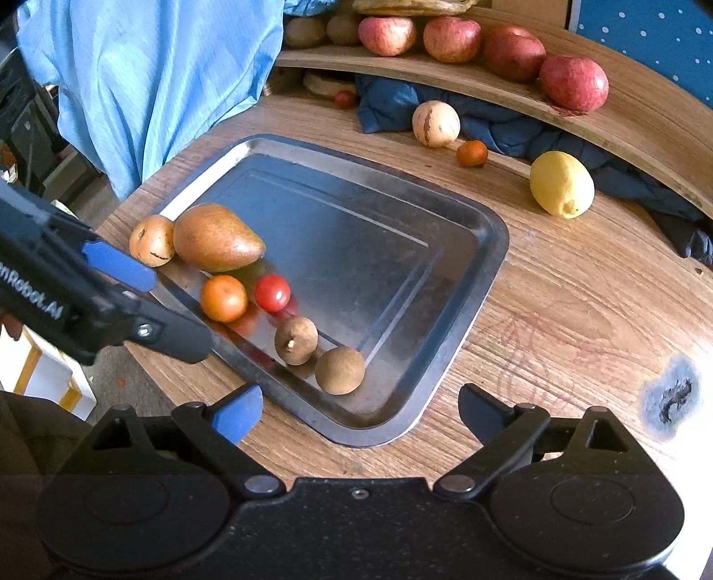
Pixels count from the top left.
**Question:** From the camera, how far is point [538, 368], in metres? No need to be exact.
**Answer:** 0.19m

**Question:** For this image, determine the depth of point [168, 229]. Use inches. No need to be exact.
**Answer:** 10in

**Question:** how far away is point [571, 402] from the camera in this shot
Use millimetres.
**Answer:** 177mm

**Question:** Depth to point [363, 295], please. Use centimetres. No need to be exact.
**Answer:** 23cm

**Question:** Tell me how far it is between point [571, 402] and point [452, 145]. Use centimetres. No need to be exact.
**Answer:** 27cm

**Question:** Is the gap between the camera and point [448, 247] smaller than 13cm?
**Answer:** no

